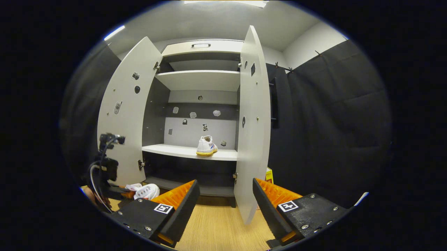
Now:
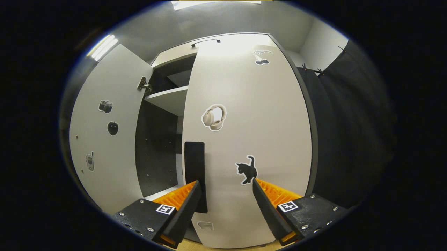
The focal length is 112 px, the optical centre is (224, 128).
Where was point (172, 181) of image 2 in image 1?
[160, 139]
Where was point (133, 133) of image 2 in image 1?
[146, 96]
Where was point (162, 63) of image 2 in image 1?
[169, 54]
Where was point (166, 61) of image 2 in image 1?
[172, 53]
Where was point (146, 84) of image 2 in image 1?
[158, 66]
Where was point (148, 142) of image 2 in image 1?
[152, 104]
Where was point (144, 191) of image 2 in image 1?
[143, 141]
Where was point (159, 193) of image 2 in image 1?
[151, 145]
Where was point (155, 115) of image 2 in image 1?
[158, 87]
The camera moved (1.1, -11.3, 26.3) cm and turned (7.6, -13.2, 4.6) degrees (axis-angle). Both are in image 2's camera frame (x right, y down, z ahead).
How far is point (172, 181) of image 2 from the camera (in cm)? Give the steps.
Match in image 1: (160, 139)
Lens distortion: too large to triangulate
Depth by eye ≈ 49.0 cm
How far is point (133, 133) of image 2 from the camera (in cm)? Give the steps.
Match in image 1: (146, 96)
Lens distortion: too large to triangulate
Depth by eye ≈ 28.4 cm
